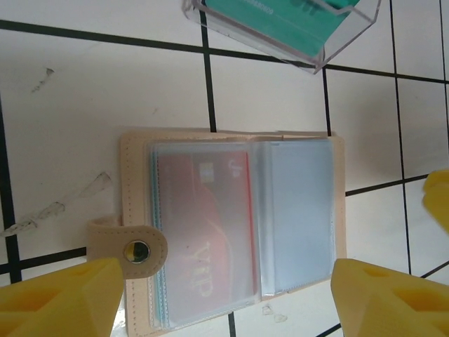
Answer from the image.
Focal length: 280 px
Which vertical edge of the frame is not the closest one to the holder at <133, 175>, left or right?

right

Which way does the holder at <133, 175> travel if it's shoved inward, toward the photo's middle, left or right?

right

